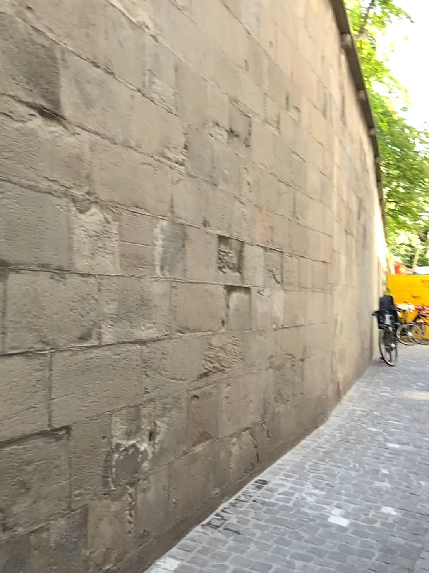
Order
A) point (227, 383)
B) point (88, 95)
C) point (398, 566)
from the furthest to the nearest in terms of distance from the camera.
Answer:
point (227, 383), point (398, 566), point (88, 95)

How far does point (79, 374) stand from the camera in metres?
2.47

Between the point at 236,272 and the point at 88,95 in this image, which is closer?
the point at 88,95

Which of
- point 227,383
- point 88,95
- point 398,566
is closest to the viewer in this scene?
point 88,95

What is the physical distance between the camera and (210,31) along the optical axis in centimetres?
377

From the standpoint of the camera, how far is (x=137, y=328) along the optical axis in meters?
2.89

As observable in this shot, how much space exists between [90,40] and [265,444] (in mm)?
3100

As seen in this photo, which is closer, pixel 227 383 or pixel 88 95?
pixel 88 95

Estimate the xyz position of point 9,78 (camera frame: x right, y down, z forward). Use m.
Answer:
(-0.70, -0.71, 2.15)

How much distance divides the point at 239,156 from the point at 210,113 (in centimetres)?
54

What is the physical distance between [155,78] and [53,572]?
2272mm

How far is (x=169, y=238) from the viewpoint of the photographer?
3199mm

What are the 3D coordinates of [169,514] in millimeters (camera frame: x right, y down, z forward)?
(-236, 1193, 3202)

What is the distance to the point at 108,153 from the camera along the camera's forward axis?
2.69m

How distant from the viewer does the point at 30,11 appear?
2.25 m

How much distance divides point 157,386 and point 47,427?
860 mm

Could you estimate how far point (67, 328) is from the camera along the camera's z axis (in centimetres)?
240

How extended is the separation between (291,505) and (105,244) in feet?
6.91

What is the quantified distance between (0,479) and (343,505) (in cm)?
241

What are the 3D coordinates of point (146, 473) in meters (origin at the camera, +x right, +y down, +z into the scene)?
(-0.33, 0.90, 2.96)

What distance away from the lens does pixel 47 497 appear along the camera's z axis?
2277 millimetres

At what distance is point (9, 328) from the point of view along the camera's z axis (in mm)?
2122

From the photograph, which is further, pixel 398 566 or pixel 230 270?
pixel 230 270
